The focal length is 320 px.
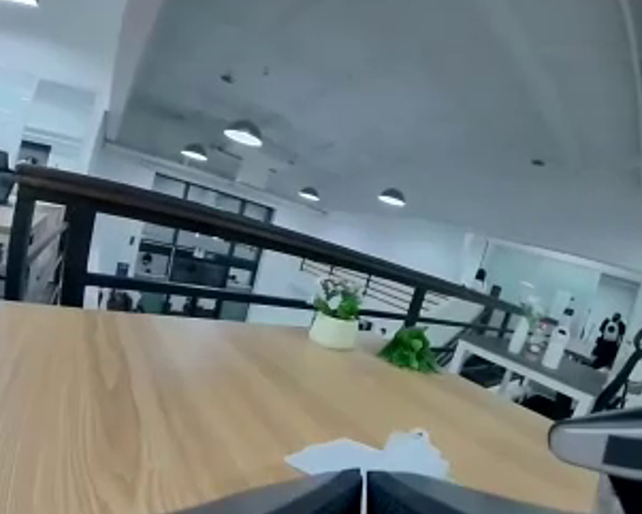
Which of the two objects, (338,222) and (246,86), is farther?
(338,222)

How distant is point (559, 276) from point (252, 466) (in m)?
5.933

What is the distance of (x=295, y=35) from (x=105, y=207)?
12.381 ft

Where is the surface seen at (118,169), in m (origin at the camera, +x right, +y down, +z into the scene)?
(-3.909, -1.781, 5.870)

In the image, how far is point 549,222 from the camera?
440.6cm

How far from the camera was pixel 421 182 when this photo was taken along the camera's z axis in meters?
5.820

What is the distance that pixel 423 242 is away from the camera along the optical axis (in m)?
5.981

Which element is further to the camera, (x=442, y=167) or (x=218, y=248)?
(x=218, y=248)

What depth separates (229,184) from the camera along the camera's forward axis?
22.835ft

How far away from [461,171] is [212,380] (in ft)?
18.933

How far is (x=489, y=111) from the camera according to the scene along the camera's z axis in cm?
387.5

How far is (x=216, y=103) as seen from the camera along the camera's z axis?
545.4cm

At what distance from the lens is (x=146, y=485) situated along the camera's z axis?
0.223 m

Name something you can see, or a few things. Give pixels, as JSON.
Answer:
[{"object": "wipe", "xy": [374, 455]}]

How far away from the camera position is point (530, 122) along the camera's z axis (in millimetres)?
3696

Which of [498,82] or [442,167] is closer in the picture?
[498,82]

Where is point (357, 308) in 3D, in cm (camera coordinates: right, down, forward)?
(9.4, 13.3, 83.4)

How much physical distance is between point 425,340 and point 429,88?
4055 millimetres
